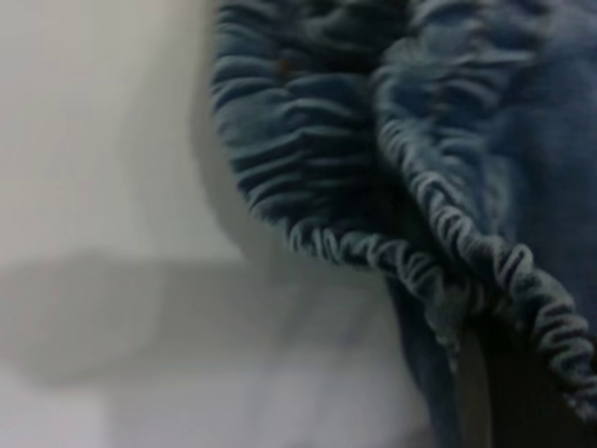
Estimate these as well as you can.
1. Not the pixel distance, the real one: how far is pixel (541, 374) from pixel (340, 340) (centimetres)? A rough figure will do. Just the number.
7
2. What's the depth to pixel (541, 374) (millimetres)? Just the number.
101
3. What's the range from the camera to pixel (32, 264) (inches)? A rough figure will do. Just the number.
5
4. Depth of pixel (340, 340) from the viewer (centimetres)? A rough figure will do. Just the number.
16
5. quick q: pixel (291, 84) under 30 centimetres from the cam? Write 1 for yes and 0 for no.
1
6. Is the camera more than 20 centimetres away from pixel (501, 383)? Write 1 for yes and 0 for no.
0
